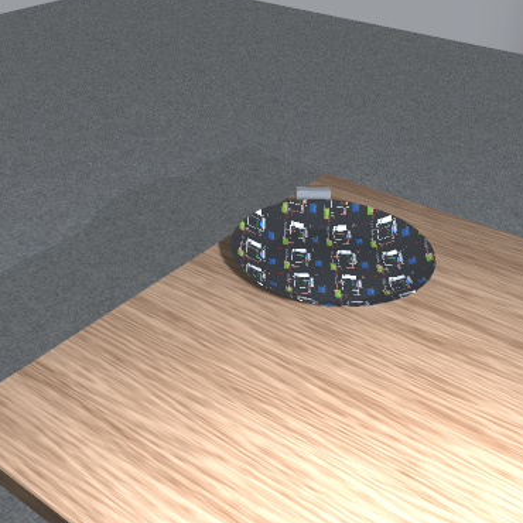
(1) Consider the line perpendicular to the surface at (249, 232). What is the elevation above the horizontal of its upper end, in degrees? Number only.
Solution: 60
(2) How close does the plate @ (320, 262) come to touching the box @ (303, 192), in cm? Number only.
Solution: 6
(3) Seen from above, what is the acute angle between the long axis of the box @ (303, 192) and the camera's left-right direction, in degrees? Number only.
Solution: 2
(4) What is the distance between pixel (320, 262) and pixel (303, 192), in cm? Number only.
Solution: 19
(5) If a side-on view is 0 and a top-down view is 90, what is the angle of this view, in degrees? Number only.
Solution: 32
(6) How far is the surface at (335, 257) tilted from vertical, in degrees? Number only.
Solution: 90
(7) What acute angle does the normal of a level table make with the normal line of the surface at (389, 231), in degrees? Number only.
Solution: 29
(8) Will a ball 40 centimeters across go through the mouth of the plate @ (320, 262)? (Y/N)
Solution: N.
